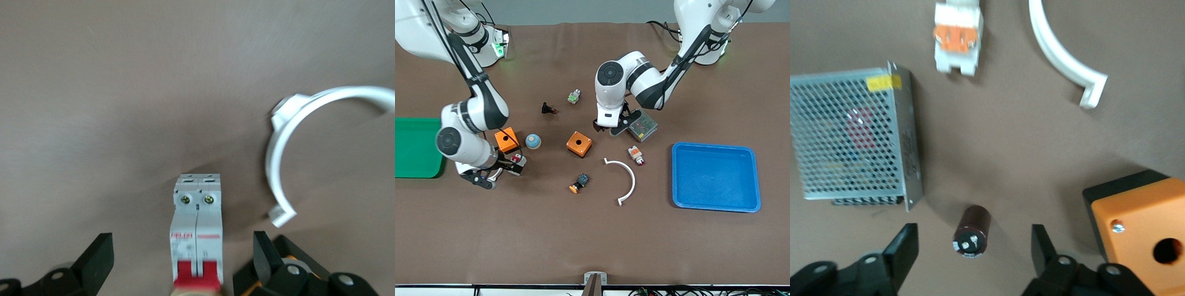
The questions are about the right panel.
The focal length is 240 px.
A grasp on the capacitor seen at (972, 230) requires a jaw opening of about 2.7 centimetres.
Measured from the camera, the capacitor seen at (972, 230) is 19.6 centimetres away.
